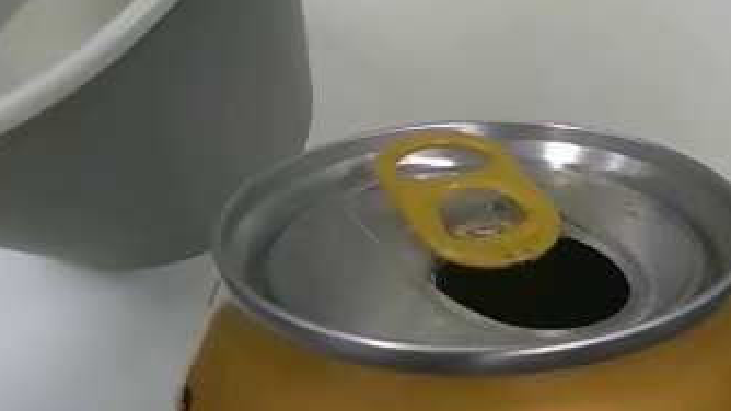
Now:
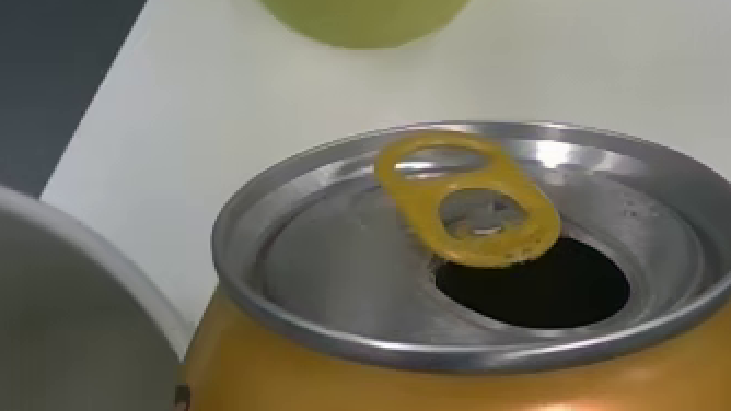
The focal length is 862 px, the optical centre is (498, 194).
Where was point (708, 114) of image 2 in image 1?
out of view
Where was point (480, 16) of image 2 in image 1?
out of view
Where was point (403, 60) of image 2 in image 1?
out of view
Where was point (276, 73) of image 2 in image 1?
out of view
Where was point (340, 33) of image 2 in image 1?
out of view
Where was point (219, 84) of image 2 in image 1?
out of view
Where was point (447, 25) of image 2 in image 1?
out of view
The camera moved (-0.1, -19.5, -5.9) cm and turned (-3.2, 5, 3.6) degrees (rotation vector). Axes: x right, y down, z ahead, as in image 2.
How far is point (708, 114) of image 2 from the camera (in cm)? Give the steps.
Match in image 1: out of view, so can't triangulate
Depth ~ 54.0 cm
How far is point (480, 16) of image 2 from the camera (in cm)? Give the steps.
Match in image 1: out of view, so can't triangulate
Depth ~ 53.1 cm
